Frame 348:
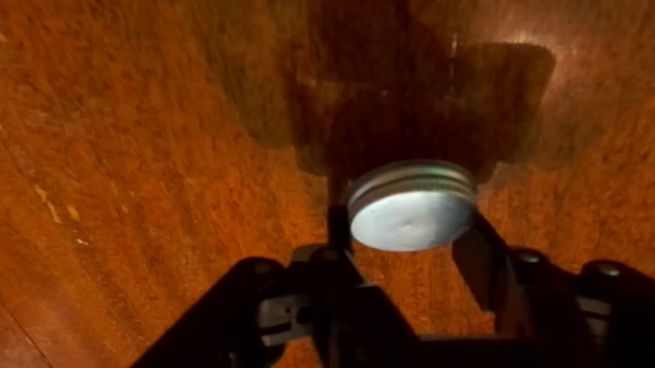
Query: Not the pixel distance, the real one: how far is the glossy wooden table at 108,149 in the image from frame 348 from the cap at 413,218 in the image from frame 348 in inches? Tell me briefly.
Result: Approximately 4.5 inches.
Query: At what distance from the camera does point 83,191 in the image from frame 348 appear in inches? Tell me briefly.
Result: The depth is 7.0 inches.
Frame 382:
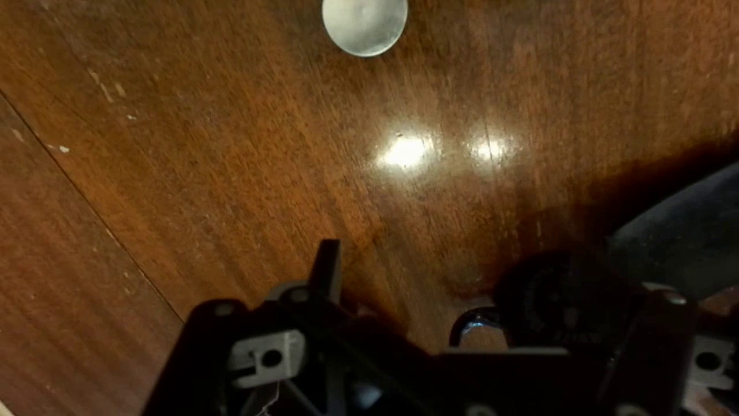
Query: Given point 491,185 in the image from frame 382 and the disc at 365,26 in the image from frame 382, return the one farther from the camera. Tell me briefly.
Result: Point 491,185 in the image from frame 382, by depth.
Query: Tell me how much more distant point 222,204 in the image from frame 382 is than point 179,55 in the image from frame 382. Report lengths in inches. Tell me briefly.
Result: About 1.9 inches.
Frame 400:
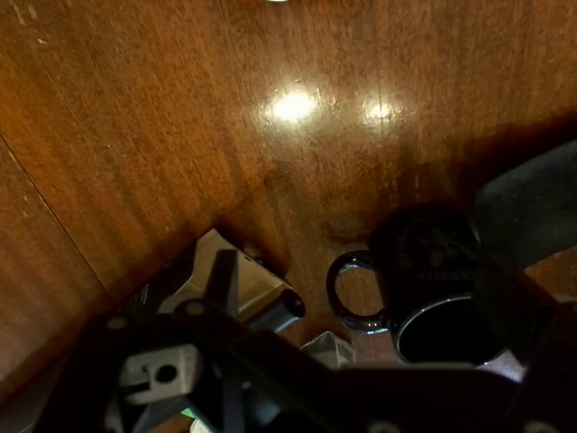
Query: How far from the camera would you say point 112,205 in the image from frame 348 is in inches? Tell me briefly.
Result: I'd say 7.1 inches.
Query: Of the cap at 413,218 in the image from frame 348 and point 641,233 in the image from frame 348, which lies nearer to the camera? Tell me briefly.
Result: The nearer one is the cap at 413,218 in the image from frame 348.
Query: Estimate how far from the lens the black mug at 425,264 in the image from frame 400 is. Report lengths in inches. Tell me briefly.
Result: Somewhere near 11.9 inches.
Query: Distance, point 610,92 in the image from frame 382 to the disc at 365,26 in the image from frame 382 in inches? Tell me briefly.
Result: About 5.6 inches, straight-line.
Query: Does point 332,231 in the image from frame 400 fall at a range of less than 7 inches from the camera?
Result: no
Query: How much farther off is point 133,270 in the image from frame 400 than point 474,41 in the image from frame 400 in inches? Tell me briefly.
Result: Close to 4.1 inches.
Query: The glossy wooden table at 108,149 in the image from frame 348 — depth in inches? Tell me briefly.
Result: It's roughly 6.5 inches from the lens.
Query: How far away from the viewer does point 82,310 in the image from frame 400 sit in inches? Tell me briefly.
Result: Point 82,310 in the image from frame 400 sits about 15.9 inches away.
